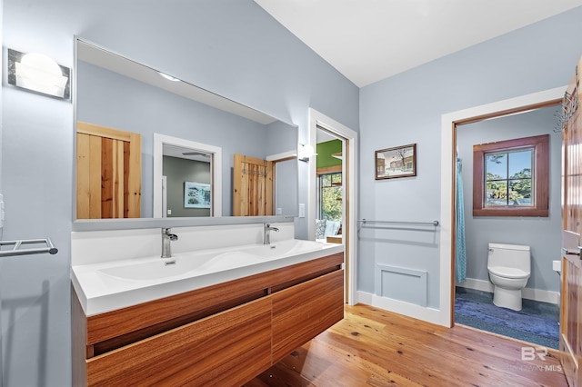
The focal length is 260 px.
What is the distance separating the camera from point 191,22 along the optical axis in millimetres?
1515

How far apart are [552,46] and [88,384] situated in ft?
10.8

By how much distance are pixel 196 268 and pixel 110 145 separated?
0.72 m

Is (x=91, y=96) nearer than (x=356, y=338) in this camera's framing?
Yes

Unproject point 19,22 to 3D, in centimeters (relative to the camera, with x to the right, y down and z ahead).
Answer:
(-102, -65, 99)

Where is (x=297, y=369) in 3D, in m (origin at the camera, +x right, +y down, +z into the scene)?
(0.05, 1.19, 1.77)

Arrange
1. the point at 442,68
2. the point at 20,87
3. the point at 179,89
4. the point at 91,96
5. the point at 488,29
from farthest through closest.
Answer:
the point at 442,68 → the point at 488,29 → the point at 179,89 → the point at 91,96 → the point at 20,87

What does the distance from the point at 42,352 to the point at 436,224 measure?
2.79 meters

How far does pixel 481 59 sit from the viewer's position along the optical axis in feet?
7.63

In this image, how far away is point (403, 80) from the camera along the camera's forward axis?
110 inches

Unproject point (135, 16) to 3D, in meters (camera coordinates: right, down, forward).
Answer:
(-0.76, -0.87, 1.29)

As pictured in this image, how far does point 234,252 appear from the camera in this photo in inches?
59.2

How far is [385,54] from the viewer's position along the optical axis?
252 centimetres

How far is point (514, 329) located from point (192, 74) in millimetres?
3314

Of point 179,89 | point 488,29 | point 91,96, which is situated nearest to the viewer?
point 91,96

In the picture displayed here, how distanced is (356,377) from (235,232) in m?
1.22

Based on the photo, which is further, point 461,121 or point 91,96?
point 461,121

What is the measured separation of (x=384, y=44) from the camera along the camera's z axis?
7.77 ft

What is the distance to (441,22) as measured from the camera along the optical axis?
2080mm

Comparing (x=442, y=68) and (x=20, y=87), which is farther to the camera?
(x=442, y=68)

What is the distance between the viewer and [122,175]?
126 cm

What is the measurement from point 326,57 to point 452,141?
4.75 ft

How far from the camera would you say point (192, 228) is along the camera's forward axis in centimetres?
153
